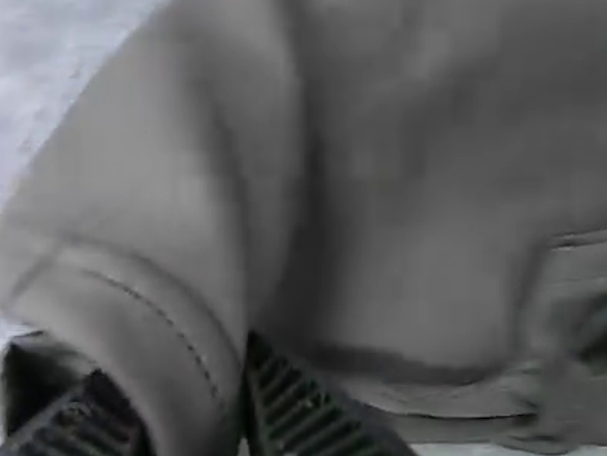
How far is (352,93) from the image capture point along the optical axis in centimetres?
20.1

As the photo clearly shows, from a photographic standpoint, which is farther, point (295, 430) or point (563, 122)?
point (563, 122)

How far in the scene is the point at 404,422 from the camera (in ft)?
0.731

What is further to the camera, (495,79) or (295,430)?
(495,79)

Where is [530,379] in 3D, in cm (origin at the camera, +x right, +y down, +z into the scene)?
(6.8, 4.6, 22.1)

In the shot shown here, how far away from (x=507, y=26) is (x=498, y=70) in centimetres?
1.2

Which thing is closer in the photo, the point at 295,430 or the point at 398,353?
the point at 295,430

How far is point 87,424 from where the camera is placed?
95 millimetres

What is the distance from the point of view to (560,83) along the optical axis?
204 millimetres

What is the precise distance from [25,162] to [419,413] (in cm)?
14.4

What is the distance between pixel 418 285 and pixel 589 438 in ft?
0.243

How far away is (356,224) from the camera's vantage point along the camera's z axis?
0.211 metres

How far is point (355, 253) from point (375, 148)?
3.2 centimetres

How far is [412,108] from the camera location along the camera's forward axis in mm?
204

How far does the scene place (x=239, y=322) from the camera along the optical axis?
0.119m

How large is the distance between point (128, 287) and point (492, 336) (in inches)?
5.53

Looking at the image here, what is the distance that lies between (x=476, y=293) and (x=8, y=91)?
0.155 metres

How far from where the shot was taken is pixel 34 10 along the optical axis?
202mm

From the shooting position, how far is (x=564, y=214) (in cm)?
21.5

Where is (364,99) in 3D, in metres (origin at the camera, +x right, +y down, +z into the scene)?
(0.017, -0.037, 0.202)

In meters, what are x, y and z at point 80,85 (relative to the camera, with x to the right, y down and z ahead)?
(-0.068, -0.043, 0.208)
